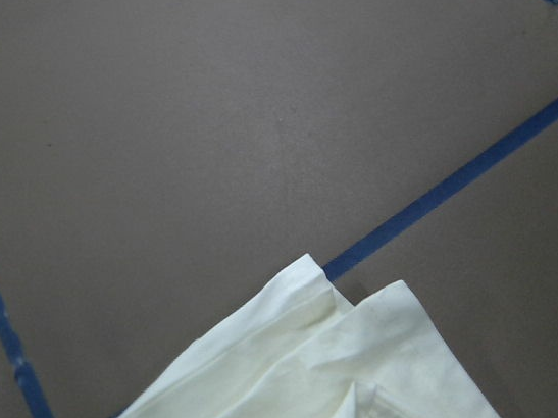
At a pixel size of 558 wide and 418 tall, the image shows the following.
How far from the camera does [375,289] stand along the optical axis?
24.8 centimetres

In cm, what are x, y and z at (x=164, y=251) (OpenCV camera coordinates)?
(-6.7, 2.5, 27.3)

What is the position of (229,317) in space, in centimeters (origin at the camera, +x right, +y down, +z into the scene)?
(-2.6, 5.7, 24.6)

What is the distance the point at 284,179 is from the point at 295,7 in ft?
0.460

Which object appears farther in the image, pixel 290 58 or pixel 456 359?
pixel 290 58

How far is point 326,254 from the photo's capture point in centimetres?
25.9

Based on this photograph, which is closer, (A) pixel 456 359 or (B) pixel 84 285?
(A) pixel 456 359

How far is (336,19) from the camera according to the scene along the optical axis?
0.331 metres

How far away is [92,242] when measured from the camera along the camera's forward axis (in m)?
0.282

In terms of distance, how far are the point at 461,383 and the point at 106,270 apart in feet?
0.647

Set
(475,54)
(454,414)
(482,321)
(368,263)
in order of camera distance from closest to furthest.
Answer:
(454,414) < (482,321) < (368,263) < (475,54)

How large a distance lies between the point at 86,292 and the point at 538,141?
0.889 feet

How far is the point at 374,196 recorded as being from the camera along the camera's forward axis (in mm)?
270

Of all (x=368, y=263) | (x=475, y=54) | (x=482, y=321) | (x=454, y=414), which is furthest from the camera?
(x=475, y=54)

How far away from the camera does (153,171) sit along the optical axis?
11.72 inches

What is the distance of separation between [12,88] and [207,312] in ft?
0.775

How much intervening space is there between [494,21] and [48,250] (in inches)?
12.49

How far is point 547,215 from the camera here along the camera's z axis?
0.252 metres

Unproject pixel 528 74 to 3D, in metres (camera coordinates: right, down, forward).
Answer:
(0.151, -0.081, 0.290)

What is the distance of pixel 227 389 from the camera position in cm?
22.9

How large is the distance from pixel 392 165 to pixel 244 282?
109mm

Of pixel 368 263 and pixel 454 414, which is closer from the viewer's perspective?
pixel 454 414

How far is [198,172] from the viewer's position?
293mm
